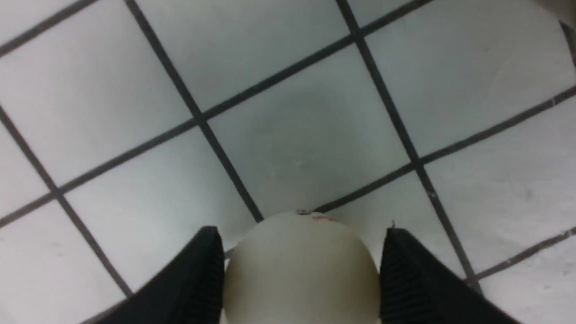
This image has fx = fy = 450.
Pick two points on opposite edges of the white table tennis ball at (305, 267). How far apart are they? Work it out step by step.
Real size ≈ 3.6 cm
Edges: (227, 267), (375, 267)
Size in the image = 375 - 227 = 148 px
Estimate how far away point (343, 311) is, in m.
0.098
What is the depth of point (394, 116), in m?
0.122
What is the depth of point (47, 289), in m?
0.136
